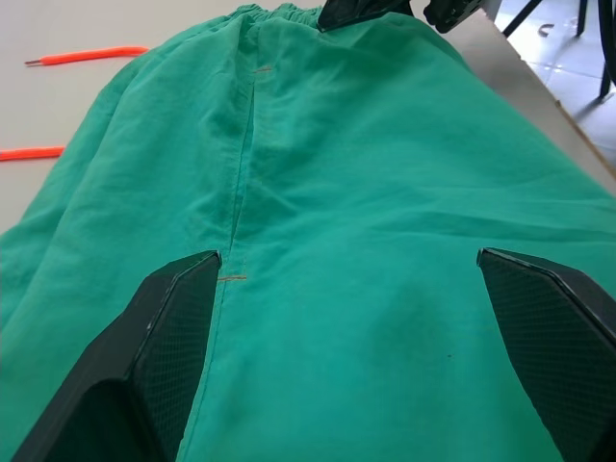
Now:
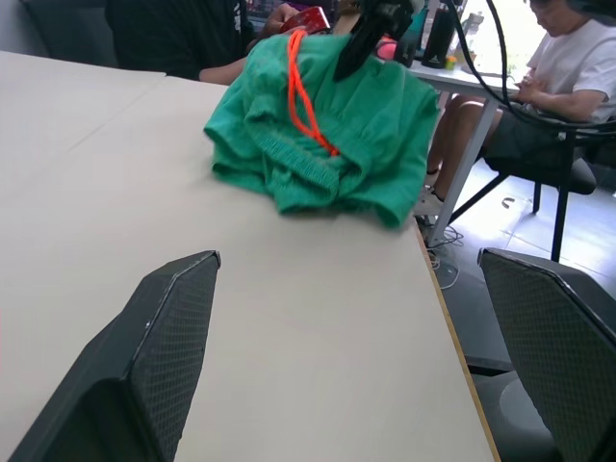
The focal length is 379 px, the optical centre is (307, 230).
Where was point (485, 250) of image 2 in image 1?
on the gripper
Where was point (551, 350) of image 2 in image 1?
on the gripper
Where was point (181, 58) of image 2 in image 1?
out of view
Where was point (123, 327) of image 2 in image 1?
on the gripper
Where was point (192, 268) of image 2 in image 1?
on the gripper
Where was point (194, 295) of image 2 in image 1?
on the gripper
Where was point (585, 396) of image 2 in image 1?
on the gripper
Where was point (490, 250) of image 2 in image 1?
on the gripper
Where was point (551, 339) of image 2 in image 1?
on the gripper
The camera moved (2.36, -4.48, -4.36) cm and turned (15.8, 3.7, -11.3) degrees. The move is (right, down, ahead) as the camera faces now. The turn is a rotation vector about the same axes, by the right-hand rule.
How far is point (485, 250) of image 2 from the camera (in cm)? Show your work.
Same point in image 1: it moves with the camera, so can't triangulate
Depth by eye ≈ 9.5 cm
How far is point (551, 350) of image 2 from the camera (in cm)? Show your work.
Same point in image 1: it moves with the camera, so can't triangulate
Depth by eye ≈ 7.3 cm
